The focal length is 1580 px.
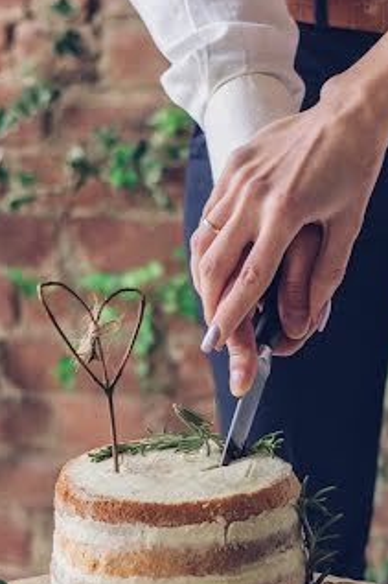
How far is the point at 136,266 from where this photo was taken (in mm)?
2295

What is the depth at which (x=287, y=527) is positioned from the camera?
1.08 metres

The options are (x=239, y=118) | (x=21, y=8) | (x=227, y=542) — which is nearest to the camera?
(x=227, y=542)

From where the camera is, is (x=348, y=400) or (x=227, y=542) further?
(x=348, y=400)

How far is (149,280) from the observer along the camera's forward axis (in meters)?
2.29

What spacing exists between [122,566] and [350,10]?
57cm

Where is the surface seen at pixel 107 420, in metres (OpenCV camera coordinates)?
(-0.13, 0.19, 2.31)

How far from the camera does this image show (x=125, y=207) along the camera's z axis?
2.29m

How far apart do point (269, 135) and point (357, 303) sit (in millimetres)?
277

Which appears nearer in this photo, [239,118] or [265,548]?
[265,548]

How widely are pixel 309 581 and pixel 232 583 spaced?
104 mm

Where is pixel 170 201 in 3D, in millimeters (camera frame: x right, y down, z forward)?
(-34, -129, 2277)

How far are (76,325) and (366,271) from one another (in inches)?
38.7

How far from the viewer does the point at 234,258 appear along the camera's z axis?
3.70ft

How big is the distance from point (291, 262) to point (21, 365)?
127cm

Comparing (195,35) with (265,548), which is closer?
(265,548)

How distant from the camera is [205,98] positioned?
134 cm

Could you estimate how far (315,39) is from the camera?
4.59 feet

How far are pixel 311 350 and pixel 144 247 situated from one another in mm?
917

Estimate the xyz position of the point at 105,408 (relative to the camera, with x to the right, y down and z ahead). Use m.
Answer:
(-0.13, 0.17, 2.35)

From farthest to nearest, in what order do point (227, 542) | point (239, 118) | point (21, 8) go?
point (21, 8) > point (239, 118) > point (227, 542)

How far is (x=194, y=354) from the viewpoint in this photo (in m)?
2.30

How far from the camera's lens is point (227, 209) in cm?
114
